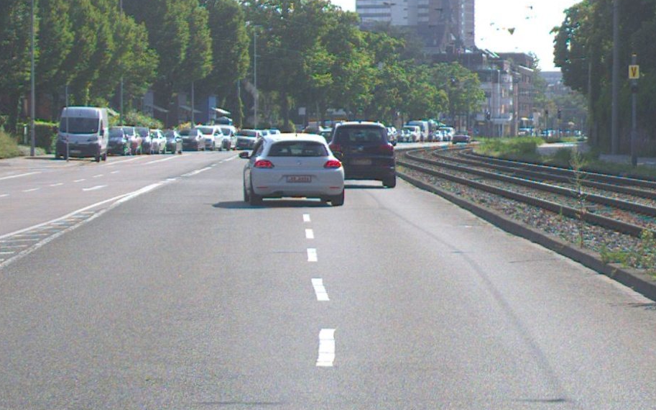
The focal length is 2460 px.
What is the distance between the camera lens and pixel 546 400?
1375 cm

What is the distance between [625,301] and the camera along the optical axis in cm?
2093

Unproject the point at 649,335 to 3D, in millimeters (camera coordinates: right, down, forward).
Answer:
(2336, 941, 17839)

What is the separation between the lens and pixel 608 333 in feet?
59.2

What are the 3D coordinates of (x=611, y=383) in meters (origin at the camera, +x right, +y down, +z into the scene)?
(1.70, 1.06, 14.78)

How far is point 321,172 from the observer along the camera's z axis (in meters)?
46.0

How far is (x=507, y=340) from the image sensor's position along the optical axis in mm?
17539

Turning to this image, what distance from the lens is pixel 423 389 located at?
1431cm

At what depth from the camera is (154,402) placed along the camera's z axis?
1347 centimetres

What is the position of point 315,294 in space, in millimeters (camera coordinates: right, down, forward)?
(-104, 779, 21605)

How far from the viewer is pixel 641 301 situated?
68.7 feet

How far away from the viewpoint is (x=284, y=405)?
44.1ft
